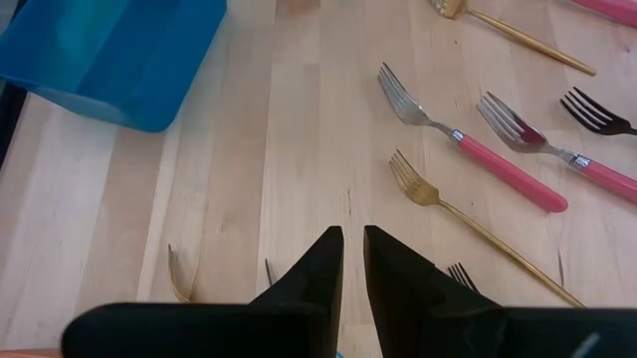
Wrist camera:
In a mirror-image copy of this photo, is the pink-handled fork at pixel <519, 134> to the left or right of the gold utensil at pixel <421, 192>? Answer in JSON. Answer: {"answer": "left"}
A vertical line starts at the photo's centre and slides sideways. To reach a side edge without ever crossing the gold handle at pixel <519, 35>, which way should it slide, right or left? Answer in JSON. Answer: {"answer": "left"}
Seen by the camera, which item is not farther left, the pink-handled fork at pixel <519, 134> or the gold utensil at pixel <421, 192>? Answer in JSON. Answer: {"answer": "the pink-handled fork"}
